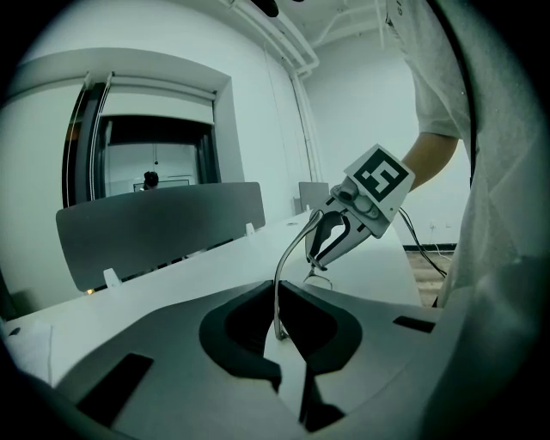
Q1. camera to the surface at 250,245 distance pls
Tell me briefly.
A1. 49.3 centimetres or so.

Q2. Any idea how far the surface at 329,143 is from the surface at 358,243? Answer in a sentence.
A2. It comes to 184.9 centimetres.

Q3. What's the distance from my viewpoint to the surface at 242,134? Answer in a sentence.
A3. The depth is 69.2 centimetres.

